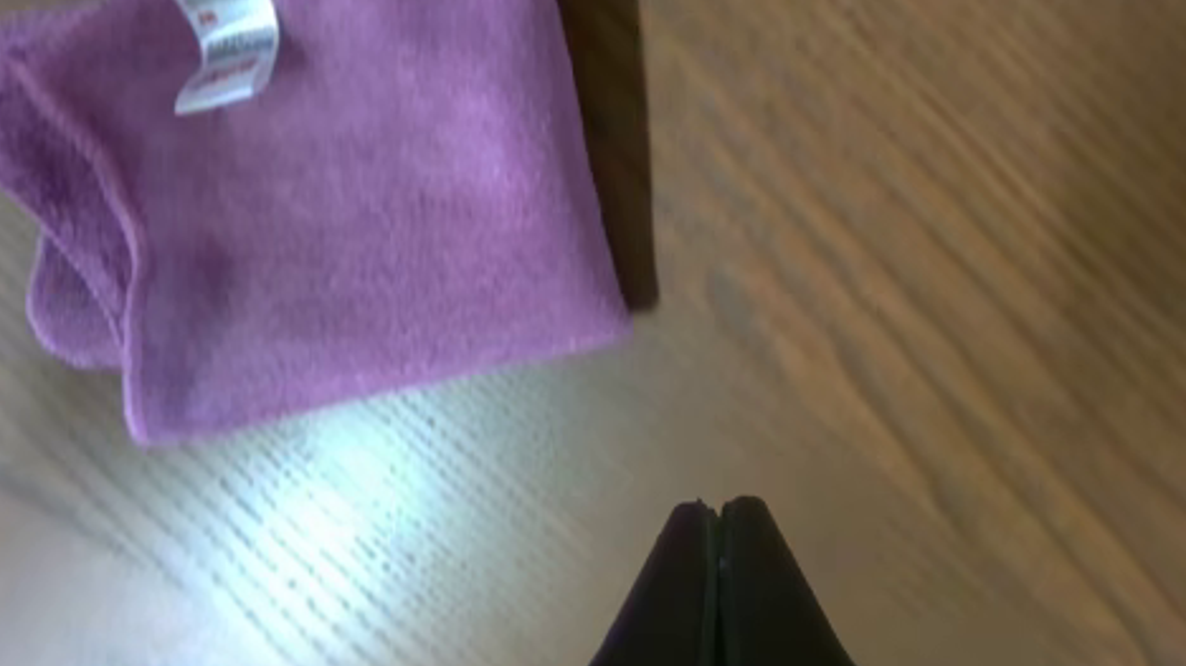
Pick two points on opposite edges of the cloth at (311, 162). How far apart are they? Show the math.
Physical size ~ 13.9 cm
Edge pixels: (40, 224), (576, 102)
Apparent size = sqrt((576 - 40)**2 + (224 - 102)**2) = 550 px
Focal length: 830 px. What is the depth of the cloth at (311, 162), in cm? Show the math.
Distance from the camera = focal length * physical size / apparent size = 830 * 13.9 / 550 = 21.0 cm
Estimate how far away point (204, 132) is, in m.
0.20
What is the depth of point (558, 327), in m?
0.22
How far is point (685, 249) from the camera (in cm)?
24.4
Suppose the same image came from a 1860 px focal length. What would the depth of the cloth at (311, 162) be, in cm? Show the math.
Distance from the camera = focal length * physical size / apparent size = 1860 * 13.9 / 550 = 47.0 cm
